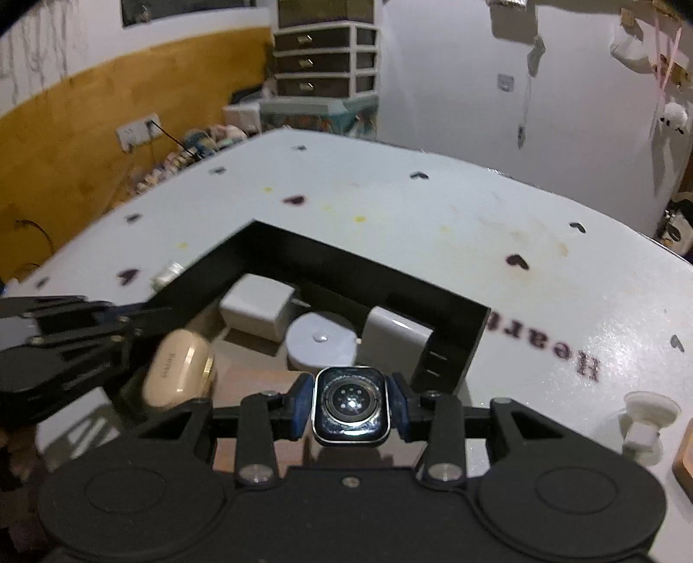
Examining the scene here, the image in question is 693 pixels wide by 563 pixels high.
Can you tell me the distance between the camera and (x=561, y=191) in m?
0.876

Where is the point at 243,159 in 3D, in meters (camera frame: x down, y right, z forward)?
(-0.263, -0.205, 0.537)

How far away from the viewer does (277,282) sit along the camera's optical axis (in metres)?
0.251

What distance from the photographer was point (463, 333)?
0.196 metres

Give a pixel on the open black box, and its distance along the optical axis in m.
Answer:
(347,263), 0.221 m

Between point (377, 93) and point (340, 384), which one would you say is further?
point (377, 93)

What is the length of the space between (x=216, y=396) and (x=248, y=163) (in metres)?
0.453

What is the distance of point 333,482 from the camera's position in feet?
0.176

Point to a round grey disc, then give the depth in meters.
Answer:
[320, 342], 0.224 meters

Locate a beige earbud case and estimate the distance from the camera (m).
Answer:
(180, 367), 0.185 m

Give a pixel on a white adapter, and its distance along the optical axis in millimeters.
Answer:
(398, 334), 198 millimeters

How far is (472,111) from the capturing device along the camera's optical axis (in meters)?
0.901

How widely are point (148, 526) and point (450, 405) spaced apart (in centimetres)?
8.0

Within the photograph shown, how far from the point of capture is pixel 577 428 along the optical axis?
0.183 m

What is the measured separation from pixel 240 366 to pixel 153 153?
111.4cm

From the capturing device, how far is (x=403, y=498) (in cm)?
4.9

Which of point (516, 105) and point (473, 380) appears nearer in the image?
point (473, 380)

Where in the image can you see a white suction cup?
(645, 415)

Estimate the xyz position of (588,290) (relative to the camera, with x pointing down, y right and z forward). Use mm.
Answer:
(-11, 257, 285)

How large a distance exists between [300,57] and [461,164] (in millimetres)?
784

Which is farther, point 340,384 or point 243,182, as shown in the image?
point 243,182

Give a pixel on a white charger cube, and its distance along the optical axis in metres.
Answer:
(255, 306), 0.233 metres

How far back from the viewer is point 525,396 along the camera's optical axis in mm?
207
